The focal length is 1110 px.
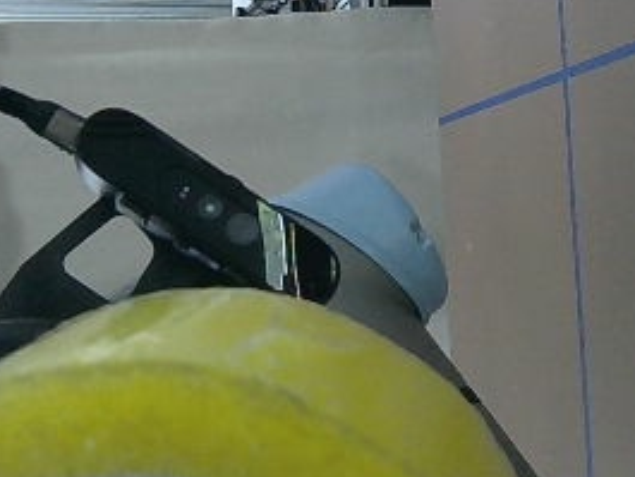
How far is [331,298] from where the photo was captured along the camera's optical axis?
38.4 cm

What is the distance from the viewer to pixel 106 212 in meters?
0.341

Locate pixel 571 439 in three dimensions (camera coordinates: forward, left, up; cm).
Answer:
(102.9, -23.5, -18.6)

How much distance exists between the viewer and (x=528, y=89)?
1078 mm

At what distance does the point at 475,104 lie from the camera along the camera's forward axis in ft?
4.052

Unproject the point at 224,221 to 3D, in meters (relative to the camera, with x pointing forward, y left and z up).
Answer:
(0.340, 0.028, 0.005)

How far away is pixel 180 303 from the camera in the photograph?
13.5 cm

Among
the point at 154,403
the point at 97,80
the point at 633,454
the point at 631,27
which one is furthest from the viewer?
the point at 97,80

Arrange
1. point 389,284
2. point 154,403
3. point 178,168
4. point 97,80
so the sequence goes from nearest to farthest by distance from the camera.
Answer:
1. point 154,403
2. point 178,168
3. point 389,284
4. point 97,80

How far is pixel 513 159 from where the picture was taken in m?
1.127

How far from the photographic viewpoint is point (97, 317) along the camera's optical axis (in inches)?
5.32

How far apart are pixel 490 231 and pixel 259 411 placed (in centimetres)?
112.1

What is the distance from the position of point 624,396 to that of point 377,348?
82.4 centimetres

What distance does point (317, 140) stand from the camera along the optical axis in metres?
1.902

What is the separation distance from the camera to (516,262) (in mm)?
1140

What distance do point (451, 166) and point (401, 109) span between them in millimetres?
594

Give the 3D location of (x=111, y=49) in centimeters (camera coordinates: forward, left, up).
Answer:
(188.6, 34.9, 32.2)

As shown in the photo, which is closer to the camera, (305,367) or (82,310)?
(305,367)

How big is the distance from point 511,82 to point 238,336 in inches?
40.63

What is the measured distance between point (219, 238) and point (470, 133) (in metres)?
0.952

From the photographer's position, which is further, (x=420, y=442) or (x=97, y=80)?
(x=97, y=80)

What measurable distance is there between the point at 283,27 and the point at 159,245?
160.9cm

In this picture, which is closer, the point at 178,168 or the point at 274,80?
the point at 178,168
